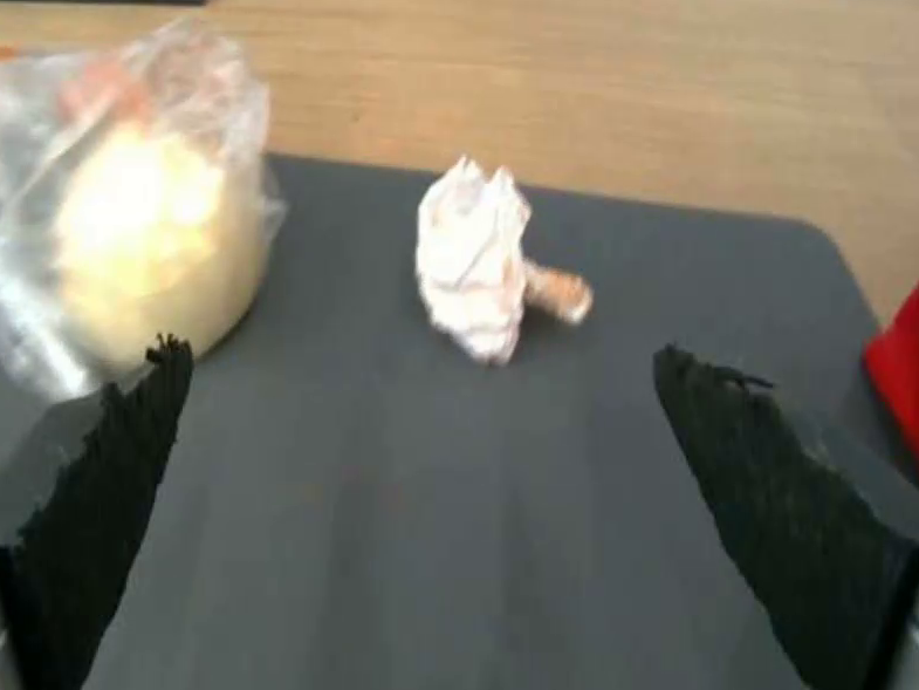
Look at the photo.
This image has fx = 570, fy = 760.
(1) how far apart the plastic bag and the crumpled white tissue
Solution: Close to 122 millimetres.
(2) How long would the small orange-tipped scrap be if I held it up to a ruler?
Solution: Approximately 27 millimetres.
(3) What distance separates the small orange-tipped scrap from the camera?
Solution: Estimated at 216 millimetres.
